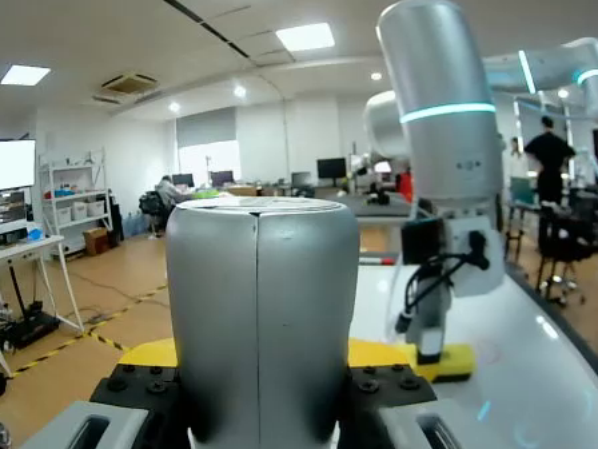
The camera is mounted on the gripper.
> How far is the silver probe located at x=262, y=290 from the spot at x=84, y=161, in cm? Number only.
526.0
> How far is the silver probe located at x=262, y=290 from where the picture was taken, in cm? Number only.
6.2
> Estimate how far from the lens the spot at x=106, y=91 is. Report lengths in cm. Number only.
327.8
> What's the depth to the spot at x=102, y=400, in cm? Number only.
5.2
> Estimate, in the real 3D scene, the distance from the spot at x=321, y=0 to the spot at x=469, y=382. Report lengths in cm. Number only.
287.1
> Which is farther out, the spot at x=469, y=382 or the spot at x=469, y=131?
spot at x=469, y=382
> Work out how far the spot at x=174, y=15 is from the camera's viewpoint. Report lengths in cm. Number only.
190.8
